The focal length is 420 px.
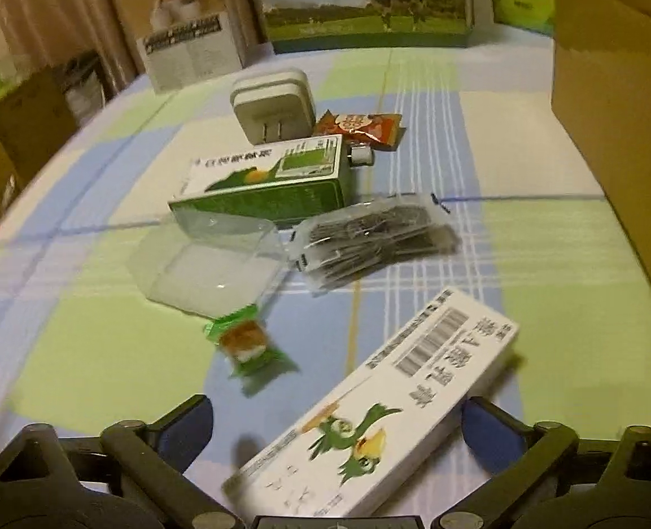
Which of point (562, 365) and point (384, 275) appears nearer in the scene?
point (562, 365)

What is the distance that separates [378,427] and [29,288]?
0.999 ft

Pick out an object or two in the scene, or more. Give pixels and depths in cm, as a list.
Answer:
- white box (378, 412): 13.9 cm
- counter (113, 350): 22.1 cm

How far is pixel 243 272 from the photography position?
0.807 feet

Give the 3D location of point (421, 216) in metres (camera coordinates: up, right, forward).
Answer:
(0.026, 0.051, 0.221)

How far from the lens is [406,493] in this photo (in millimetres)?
140

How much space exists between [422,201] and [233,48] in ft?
1.361

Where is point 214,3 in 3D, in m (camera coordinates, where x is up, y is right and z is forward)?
(0.338, -0.143, 0.459)

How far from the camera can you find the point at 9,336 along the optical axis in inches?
9.81

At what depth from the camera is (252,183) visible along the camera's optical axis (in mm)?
256

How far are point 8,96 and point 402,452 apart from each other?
4.147 feet

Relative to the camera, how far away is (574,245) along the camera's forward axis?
21.5 cm

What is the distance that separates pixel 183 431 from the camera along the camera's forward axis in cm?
10.6

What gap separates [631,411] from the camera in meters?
0.140

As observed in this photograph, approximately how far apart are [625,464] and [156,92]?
2.064ft

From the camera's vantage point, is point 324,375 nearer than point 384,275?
Yes

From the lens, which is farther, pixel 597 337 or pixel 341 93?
pixel 341 93

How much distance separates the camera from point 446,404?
0.138 m
